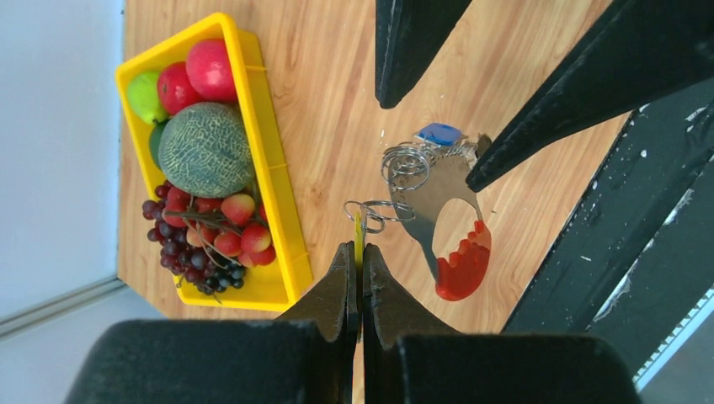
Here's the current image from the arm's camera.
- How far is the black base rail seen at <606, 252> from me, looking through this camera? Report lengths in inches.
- Roughly 13.3 in
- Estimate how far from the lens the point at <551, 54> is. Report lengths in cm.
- Roughly 32.3 cm
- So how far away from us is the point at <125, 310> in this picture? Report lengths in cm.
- Roughly 77.9 cm
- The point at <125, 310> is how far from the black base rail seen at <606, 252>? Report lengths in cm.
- Roughly 88.2 cm
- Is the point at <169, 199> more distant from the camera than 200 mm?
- Yes
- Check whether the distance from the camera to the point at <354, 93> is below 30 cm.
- No
